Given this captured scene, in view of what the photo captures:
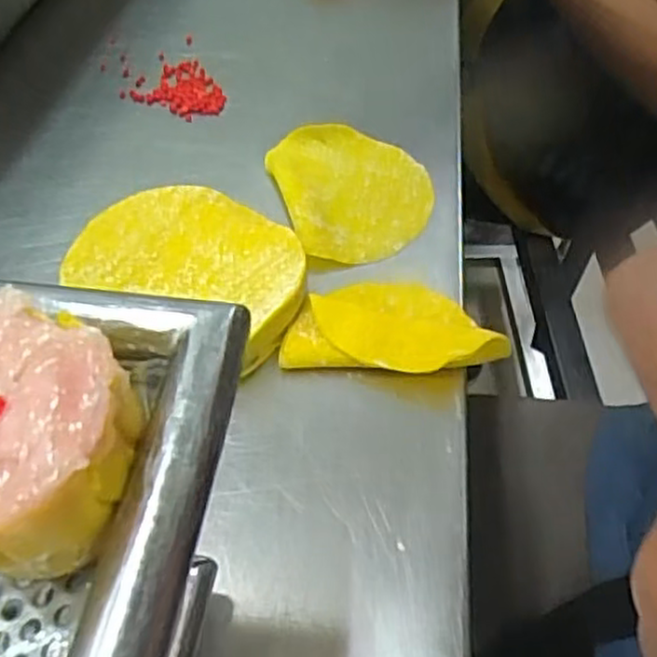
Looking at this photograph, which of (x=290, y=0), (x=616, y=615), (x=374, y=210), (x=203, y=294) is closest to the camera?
(x=203, y=294)

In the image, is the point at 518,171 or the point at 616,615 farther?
the point at 518,171

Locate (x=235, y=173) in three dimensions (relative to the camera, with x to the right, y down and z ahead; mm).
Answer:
(-39, -66, 304)

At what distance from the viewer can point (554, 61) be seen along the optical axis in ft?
1.86

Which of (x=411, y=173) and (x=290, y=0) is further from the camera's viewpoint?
(x=290, y=0)

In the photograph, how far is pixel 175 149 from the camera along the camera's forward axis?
1.022 ft

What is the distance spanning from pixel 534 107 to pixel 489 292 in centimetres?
86.3

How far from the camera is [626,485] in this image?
42.1cm

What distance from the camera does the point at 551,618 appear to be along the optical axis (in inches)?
17.01

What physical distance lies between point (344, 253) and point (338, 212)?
2.3cm

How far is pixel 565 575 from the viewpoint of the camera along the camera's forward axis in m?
0.44

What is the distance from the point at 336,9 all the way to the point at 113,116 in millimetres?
338

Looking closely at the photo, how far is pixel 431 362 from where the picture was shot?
226mm

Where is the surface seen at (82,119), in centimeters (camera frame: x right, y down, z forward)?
(-10.9, -9.3, 32.3)

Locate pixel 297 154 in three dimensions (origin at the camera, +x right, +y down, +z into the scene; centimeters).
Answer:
(-1.3, -7.4, 30.3)

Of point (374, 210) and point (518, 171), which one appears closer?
point (374, 210)

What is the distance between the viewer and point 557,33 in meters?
0.55

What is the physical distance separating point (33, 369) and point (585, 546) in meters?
0.42

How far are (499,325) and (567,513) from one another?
1013 mm

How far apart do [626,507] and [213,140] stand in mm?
305

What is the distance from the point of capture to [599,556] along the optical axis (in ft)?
1.40

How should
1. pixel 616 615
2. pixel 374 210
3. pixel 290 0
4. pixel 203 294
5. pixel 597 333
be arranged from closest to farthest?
pixel 203 294
pixel 374 210
pixel 616 615
pixel 290 0
pixel 597 333

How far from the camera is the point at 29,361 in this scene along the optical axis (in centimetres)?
10.4
